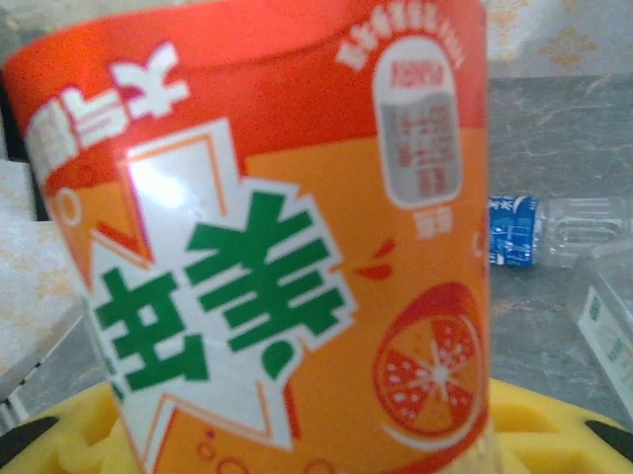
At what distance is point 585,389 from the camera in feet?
0.926

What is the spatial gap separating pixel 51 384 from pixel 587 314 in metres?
0.634

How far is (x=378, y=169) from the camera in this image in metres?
0.050

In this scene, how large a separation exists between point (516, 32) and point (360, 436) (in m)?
0.572

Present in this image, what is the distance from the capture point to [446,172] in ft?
0.180

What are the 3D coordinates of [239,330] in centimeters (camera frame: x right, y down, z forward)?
(-1.0, 1.2, 4.8)

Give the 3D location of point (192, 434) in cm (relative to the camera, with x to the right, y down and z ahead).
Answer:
(-1.7, 2.7, 5.0)

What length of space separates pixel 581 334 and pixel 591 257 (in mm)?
86

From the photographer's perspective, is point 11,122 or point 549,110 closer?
point 11,122

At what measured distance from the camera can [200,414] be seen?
0.163 ft

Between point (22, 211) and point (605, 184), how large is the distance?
29.67 inches

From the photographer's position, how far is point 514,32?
19.09 inches

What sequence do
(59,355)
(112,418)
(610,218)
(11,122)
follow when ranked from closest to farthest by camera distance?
(112,418) → (11,122) → (610,218) → (59,355)

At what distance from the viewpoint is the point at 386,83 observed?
49 mm

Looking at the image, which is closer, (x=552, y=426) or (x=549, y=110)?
(x=552, y=426)

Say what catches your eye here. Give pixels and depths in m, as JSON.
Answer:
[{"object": "orange-labelled bottle", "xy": [277, 247], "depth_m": 0.048}]

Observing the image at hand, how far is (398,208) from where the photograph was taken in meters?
0.051

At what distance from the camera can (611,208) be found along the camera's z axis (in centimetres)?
29.5
